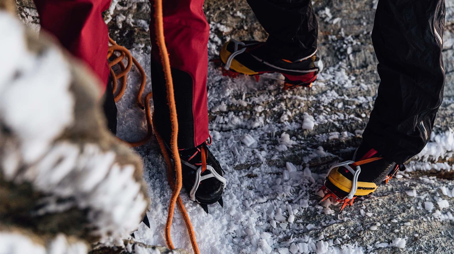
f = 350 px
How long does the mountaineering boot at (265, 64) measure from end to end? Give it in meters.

Approximately 0.300m.

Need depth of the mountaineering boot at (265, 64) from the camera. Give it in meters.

Roughly 1.056m from the viewpoint.

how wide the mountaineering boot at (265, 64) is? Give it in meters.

Just about 0.114m.

